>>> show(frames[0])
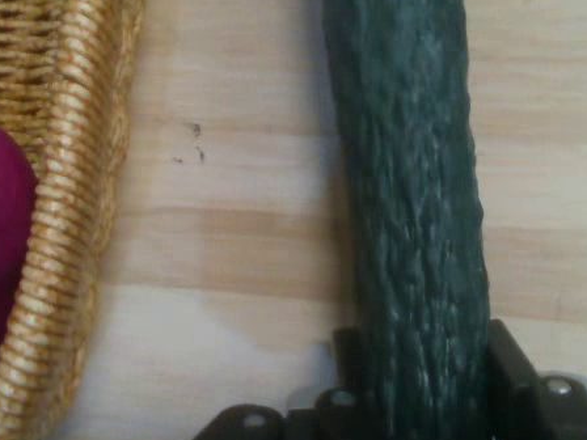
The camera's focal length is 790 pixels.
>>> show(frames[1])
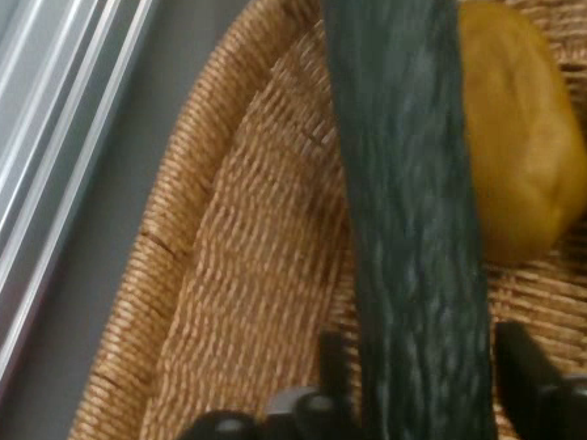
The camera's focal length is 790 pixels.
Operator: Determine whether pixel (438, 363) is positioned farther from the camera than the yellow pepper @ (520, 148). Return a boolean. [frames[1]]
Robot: false
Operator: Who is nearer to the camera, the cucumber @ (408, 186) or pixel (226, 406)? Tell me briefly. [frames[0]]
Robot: It's the cucumber @ (408, 186).
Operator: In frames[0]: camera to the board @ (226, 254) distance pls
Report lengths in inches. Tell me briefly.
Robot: It's about 8.9 in away.
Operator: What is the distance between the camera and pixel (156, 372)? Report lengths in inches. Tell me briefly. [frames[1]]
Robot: The camera is 10.6 in from pixel (156, 372).
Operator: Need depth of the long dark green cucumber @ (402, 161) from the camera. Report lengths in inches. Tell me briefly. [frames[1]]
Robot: Estimated at 6.5 in.
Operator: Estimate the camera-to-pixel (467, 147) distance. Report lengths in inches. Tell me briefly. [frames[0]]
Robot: Pixel (467, 147) sits about 6.9 in away.
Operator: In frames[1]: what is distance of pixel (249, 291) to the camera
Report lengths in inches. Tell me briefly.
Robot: The camera is 11.3 in from pixel (249, 291).
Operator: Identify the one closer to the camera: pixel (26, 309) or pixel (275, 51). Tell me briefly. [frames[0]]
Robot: pixel (26, 309)
